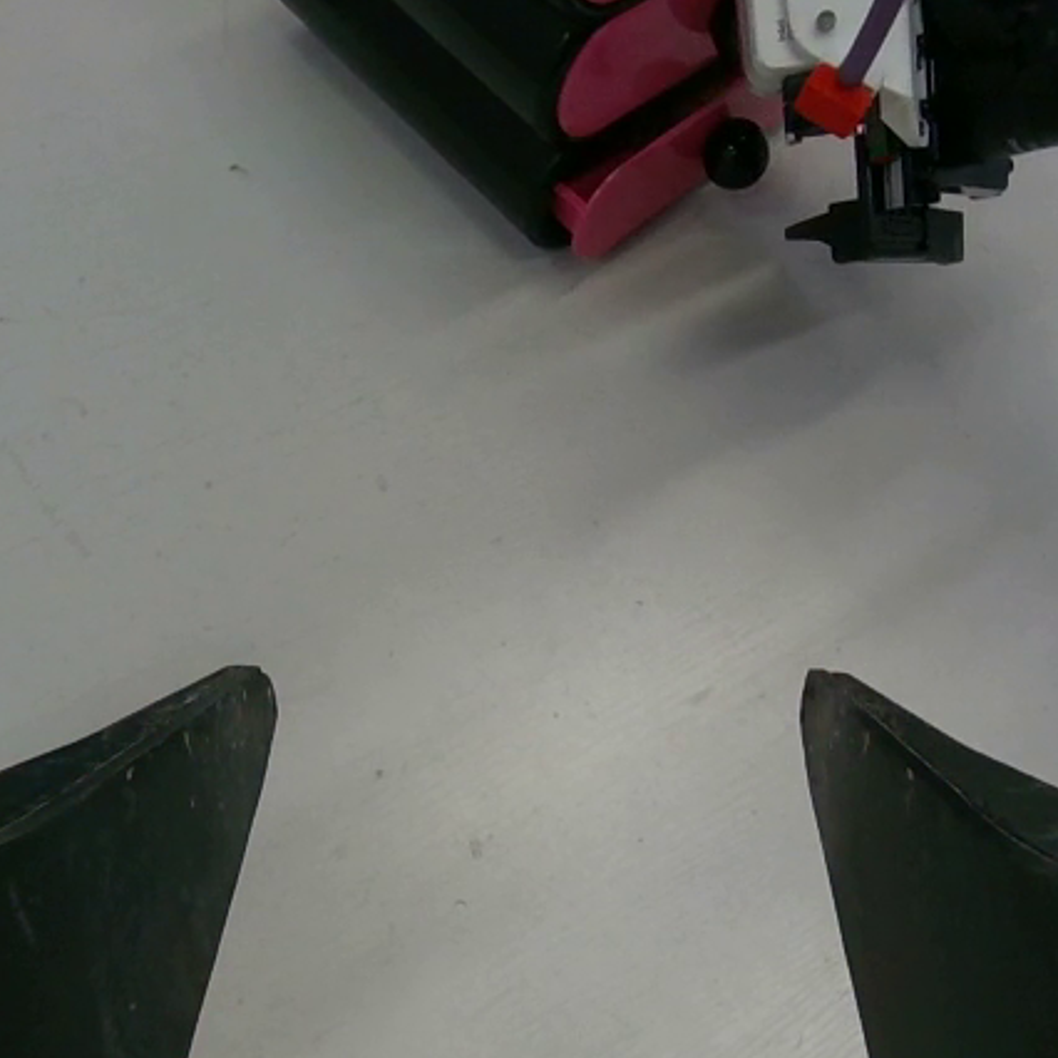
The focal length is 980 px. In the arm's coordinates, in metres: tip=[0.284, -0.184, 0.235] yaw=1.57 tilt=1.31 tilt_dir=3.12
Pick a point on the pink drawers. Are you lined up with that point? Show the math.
Pink drawers: pixel (624, 53)
Going straight down, the gripper lands at: (489, 882)
Offset right in the picture ~ 0.035 m
Offset up in the picture ~ 0.284 m
Picture right, in the arm's axes = (cos(yaw), sin(yaw)) = (cos(1.57), sin(1.57)) = (0.001, 1.000)
Picture up, in the arm's axes = (-sin(yaw), cos(yaw)) = (-1.000, 0.001)
Move = offset right * picture right + offset up * picture up = 0.035 * (0.001, 1.000) + 0.284 * (-1.000, 0.001) = (-0.284, 0.035) m
Goal = tip + move = (0.284, -0.184) + (-0.284, 0.035) = (0.000, -0.149) m
Length of the move = sqrt((-0.284)**2 + 0.035**2) = 0.286 m
Lined up (within 0.02 m)? 0.286 >= 0.02, so no
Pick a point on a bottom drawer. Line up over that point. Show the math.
Bottom drawer: pixel (637, 197)
Going straight down, the gripper lands at: (489, 882)
Offset right in the picture ~ 0.052 m
Offset up in the picture ~ 0.288 m
Picture right, in the arm's axes = (cos(yaw), sin(yaw)) = (cos(1.57), sin(1.57)) = (0.001, 1.000)
Picture up, in the arm's axes = (-sin(yaw), cos(yaw)) = (-1.000, 0.001)
Move = offset right * picture right + offset up * picture up = 0.052 * (0.001, 1.000) + 0.288 * (-1.000, 0.001) = (-0.288, 0.052) m
Goal = tip + move = (0.284, -0.184) + (-0.288, 0.052) = (-0.004, -0.132) m
Length of the move = sqrt((-0.288)**2 + 0.052**2) = 0.293 m
Already lined up (within 0.02 m)? 0.293 >= 0.02, so no
